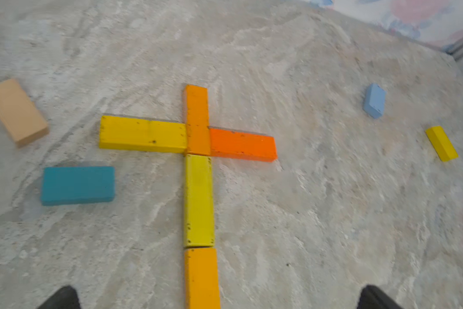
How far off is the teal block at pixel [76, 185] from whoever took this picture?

About 26.0 centimetres

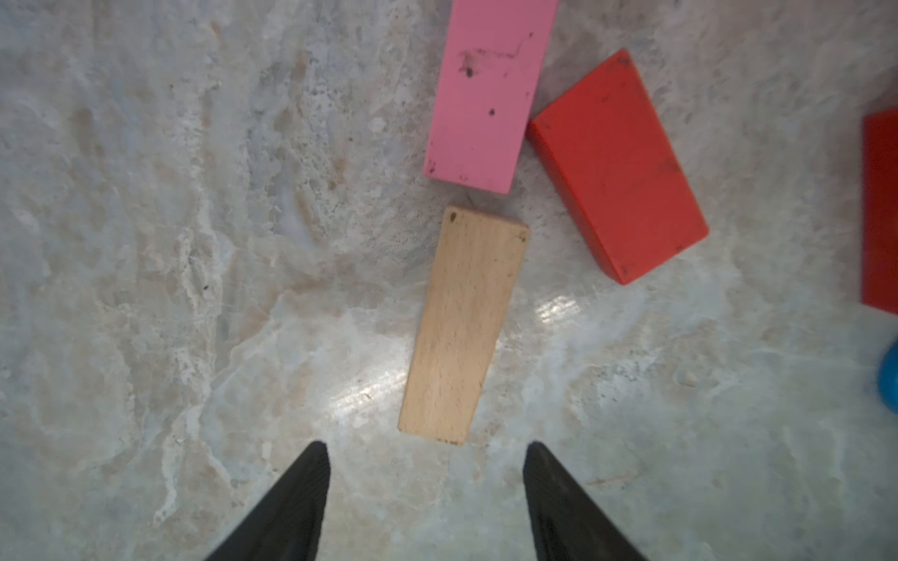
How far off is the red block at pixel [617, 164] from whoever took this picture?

About 9.9 centimetres

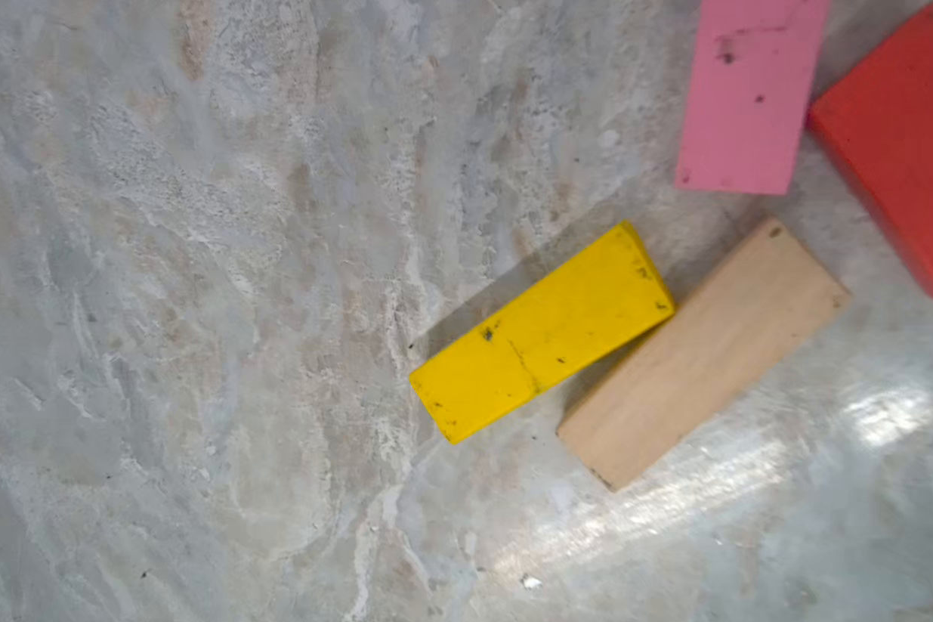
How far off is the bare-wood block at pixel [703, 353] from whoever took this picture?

About 15.5 centimetres

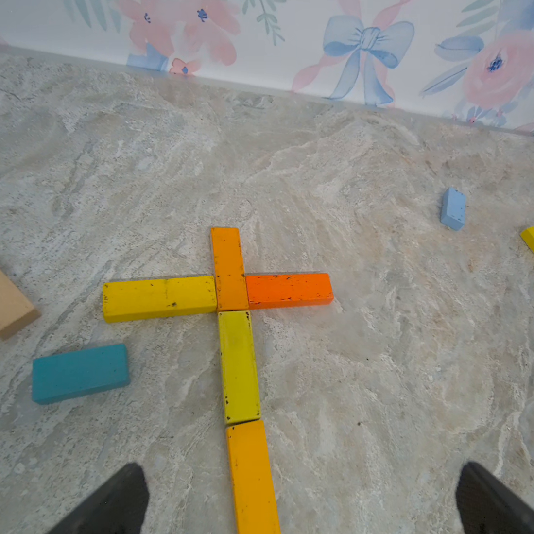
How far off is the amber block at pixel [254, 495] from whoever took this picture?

About 23.7 centimetres

